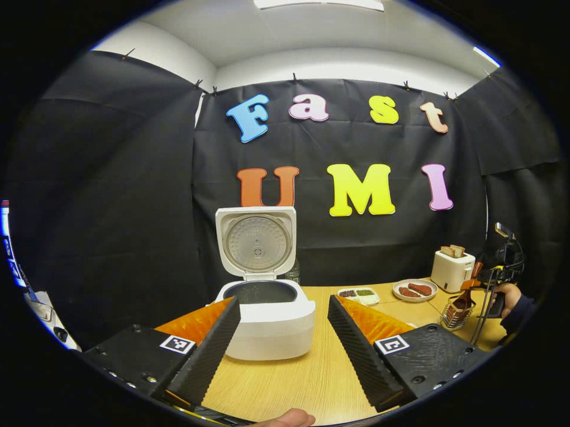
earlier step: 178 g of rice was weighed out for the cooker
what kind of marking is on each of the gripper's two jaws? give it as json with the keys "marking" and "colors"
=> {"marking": "square fiducial tag", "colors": ["black", "white"]}
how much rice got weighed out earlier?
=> 178 g of rice was weighed out.
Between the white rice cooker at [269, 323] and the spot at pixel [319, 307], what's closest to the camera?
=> The white rice cooker at [269, 323].
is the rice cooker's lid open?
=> yes, it's open
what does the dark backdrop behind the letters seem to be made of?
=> it looks like it's made of black fabric.
